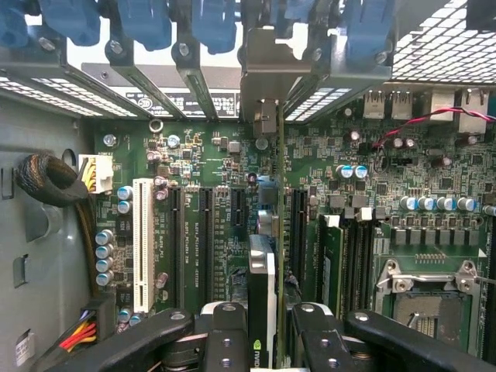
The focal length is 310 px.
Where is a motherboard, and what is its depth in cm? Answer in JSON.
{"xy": [193, 154], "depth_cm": 20.3}
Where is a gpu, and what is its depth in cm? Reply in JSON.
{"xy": [262, 280], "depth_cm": 13.2}
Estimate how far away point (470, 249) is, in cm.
21.4
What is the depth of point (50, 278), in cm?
16.8
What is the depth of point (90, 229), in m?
0.198
